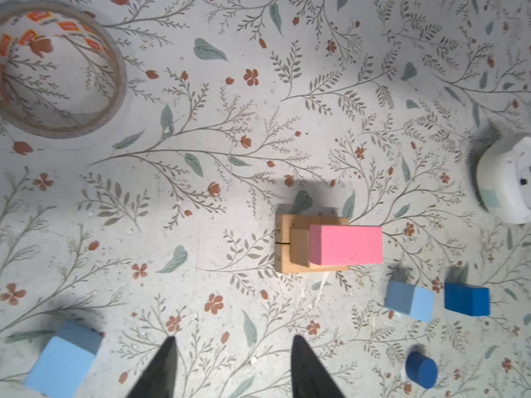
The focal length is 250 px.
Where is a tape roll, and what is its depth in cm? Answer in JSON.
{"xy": [47, 69], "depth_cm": 19.2}
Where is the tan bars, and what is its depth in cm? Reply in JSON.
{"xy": [282, 249], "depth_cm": 23.1}
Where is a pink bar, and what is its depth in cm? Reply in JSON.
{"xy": [345, 245], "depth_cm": 19.8}
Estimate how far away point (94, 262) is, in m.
0.194
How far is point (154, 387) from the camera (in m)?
0.070
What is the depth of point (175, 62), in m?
0.224
